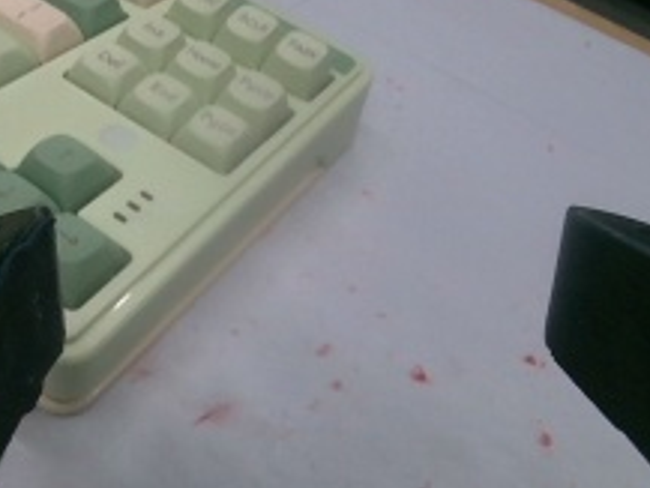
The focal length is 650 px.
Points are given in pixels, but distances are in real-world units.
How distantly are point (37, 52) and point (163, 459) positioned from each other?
0.393 ft

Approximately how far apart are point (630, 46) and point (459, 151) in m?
0.212

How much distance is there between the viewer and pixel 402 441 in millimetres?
167

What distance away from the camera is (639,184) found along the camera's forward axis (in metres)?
0.301

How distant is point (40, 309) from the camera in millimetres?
86

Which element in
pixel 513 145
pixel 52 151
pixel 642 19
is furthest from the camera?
pixel 642 19

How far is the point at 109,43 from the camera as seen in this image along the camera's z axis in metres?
0.184

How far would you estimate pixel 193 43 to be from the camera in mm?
192

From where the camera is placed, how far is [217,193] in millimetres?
168

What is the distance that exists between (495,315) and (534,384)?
0.024 m

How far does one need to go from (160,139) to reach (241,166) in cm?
2.3

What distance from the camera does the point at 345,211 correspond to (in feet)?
0.722

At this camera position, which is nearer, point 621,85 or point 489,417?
point 489,417

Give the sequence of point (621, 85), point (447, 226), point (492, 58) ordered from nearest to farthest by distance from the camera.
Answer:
point (447, 226), point (492, 58), point (621, 85)

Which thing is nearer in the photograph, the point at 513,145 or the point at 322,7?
the point at 513,145

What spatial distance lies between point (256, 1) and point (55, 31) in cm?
7.8

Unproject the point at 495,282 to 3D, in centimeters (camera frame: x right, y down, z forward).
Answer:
(5.5, 1.3, 22.2)

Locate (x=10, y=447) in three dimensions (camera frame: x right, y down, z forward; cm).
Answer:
(-6.6, 4.3, 13.1)

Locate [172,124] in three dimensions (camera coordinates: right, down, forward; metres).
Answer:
(-0.042, -0.033, 0.175)

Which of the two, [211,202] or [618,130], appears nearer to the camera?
[211,202]

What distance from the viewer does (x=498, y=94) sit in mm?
316

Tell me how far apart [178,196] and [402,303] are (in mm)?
77

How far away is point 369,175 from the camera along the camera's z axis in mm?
239
